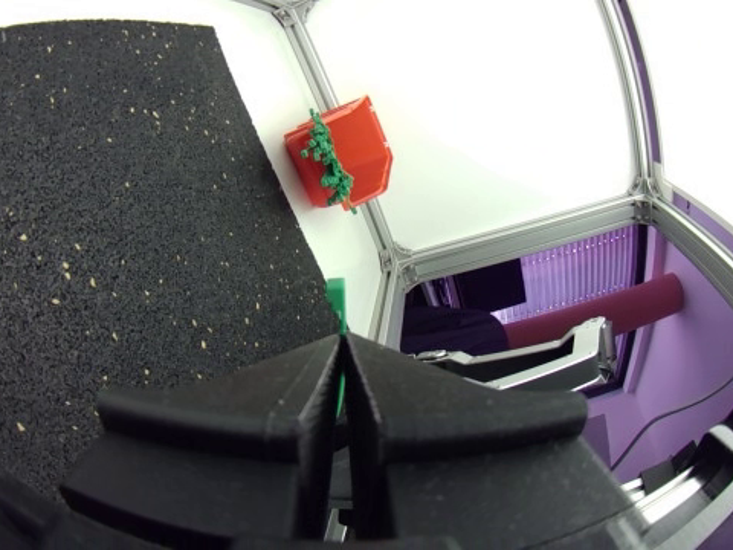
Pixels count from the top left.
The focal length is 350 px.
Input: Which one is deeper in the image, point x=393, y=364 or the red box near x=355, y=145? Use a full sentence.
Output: Between point x=393, y=364 and the red box near x=355, y=145, the one that lies farther from the camera is the red box near x=355, y=145.
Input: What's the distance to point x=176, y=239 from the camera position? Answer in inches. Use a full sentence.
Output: The z-distance from the camera to point x=176, y=239 is 10.0 in.
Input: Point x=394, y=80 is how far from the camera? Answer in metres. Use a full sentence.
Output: Point x=394, y=80 lies at roughly 0.689 m from the camera.
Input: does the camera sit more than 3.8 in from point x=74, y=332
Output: yes
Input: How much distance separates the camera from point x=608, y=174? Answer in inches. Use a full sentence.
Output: Point x=608, y=174 is at a depth of 28.0 in.
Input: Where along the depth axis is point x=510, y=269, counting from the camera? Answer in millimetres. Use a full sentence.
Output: From the viewpoint of this photo, point x=510, y=269 is 2002 mm away.
